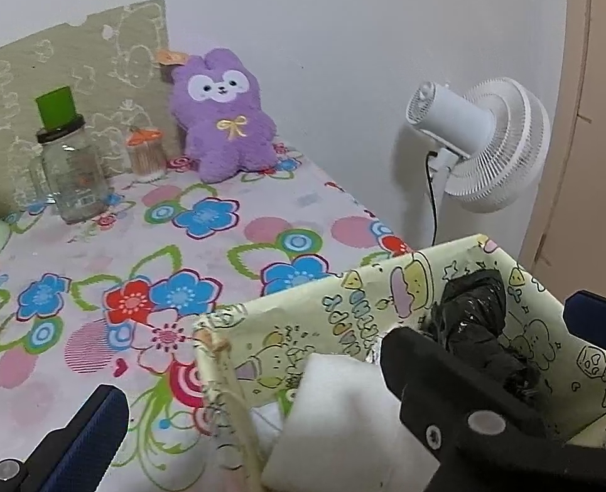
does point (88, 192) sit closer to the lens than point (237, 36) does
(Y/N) Y
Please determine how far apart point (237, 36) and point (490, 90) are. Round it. The distance is about 50 cm.
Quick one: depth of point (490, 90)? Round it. Its depth is about 68 cm.
